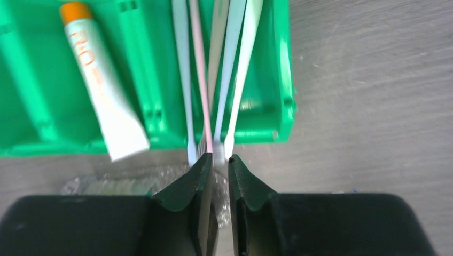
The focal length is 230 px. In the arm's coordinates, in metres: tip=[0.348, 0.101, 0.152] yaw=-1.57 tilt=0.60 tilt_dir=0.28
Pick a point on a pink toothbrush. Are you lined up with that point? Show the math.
Pink toothbrush: pixel (198, 46)
Spot straight below the gripper: (236, 122)
Error right in the picture ~ -0.042 m
Error up in the picture ~ 0.074 m
Picture right, in the arm's axes = (cos(yaw), sin(yaw)) = (cos(-1.57), sin(-1.57)) = (0.001, -1.000)
Picture up, in the arm's axes = (-sin(yaw), cos(yaw)) = (1.000, 0.001)
Move = error right * picture right + error up * picture up = -0.042 * (0.001, -1.000) + 0.074 * (1.000, 0.001) = (0.074, 0.042) m
New position = tip + move = (0.348, 0.101) + (0.074, 0.042) = (0.422, 0.143) m
Length of the move = sqrt(0.074**2 + 0.042**2) = 0.085 m
Lined up (within 0.02 m)? 0.085 >= 0.02, so no
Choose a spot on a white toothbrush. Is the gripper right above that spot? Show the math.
White toothbrush: pixel (254, 21)
Spot straight below the gripper: (236, 122)
Error right in the picture ~ 0.013 m
Error up in the picture ~ 0.096 m
Picture right, in the arm's axes = (cos(yaw), sin(yaw)) = (cos(-1.57), sin(-1.57)) = (0.001, -1.000)
Picture up, in the arm's axes = (-sin(yaw), cos(yaw)) = (1.000, 0.001)
Move = error right * picture right + error up * picture up = 0.013 * (0.001, -1.000) + 0.096 * (1.000, 0.001) = (0.096, -0.013) m
New position = tip + move = (0.348, 0.101) + (0.096, -0.013) = (0.444, 0.088) m
Length of the move = sqrt(0.096**2 + (-0.013)**2) = 0.097 m
Lined up (within 0.02 m)? 0.097 >= 0.02, so no
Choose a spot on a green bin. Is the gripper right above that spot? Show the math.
Green bin: pixel (49, 125)
Spot straight below the gripper: (236, 122)
Error right in the picture ~ -0.183 m
Error up in the picture ~ -0.001 m
Picture right, in the arm's axes = (cos(yaw), sin(yaw)) = (cos(-1.57), sin(-1.57)) = (0.001, -1.000)
Picture up, in the arm's axes = (-sin(yaw), cos(yaw)) = (1.000, 0.001)
Move = error right * picture right + error up * picture up = -0.183 * (0.001, -1.000) + (-0.001) * (1.000, 0.001) = (-0.001, 0.183) m
New position = tip + move = (0.348, 0.101) + (-0.001, 0.183) = (0.347, 0.284) m
Length of the move = sqrt((-0.001)**2 + 0.183**2) = 0.183 m
Lined up (within 0.02 m)? 0.183 >= 0.02, so no
